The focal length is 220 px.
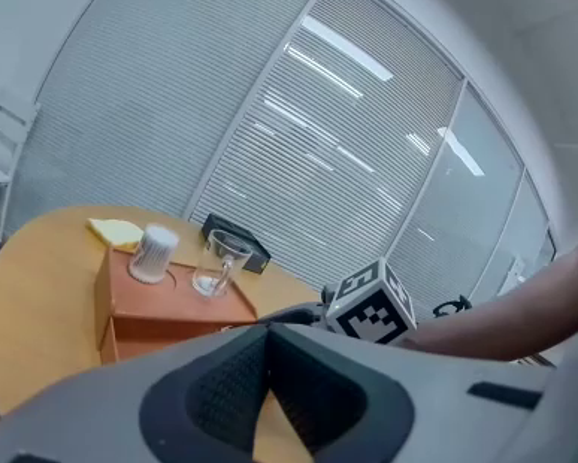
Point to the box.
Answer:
(160, 305)

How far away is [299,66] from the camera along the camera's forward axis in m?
0.931

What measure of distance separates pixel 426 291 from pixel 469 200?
0.697 meters

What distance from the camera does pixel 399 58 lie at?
3.377ft

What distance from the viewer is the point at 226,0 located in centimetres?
76.1

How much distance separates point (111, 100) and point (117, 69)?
164mm

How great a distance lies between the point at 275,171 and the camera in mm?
1038

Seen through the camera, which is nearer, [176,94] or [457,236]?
[176,94]

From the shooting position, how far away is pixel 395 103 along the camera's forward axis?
3.563ft

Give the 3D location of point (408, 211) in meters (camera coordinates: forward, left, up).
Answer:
(1.263, -0.702, 0.107)

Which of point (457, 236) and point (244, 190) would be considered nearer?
point (244, 190)

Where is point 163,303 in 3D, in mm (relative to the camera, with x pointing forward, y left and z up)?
(276, 169, -103)

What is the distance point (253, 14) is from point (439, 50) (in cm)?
117.1

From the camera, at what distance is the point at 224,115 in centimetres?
92.2

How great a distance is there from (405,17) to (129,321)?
179.8 cm

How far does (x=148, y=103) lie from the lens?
2.693ft

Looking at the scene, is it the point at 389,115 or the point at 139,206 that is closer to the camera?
the point at 139,206

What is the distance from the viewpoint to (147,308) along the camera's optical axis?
24.9cm
